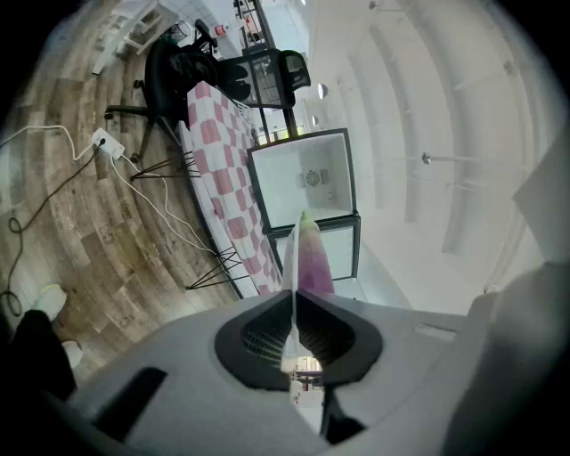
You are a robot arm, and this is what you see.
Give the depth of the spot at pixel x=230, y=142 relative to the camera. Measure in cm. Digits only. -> 48.8
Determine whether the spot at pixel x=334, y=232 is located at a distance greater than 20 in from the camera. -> Yes
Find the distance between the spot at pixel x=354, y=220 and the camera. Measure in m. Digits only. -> 0.618
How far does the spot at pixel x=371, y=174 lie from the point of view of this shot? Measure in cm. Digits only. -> 390.6
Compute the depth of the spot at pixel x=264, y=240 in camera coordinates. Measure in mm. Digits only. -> 675
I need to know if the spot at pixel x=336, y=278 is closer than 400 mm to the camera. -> No
